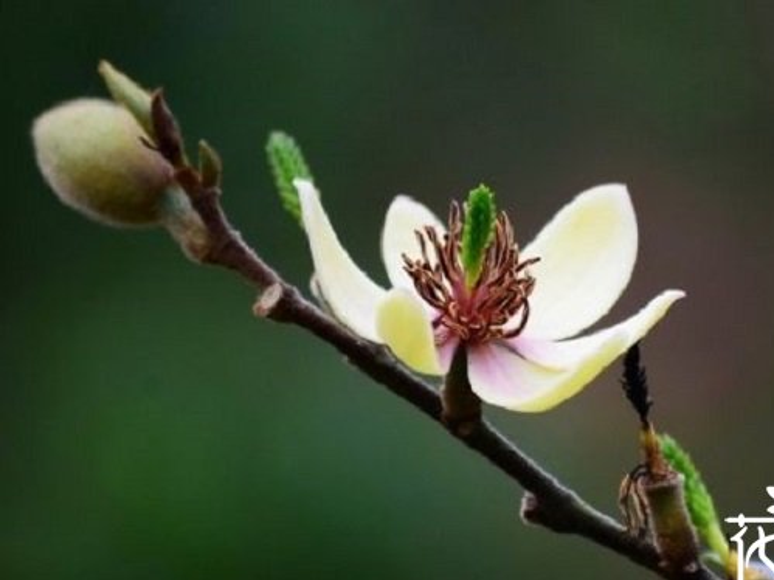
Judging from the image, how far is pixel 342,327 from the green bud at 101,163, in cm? 3.1 centimetres
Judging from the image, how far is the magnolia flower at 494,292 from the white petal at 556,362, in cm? 1.2 centimetres
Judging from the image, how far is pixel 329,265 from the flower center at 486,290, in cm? 2.4 centimetres
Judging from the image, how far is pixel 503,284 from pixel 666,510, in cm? 3.2 centimetres
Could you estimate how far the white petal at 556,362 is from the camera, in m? 0.249 metres
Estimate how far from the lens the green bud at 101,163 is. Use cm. 25.0 centimetres
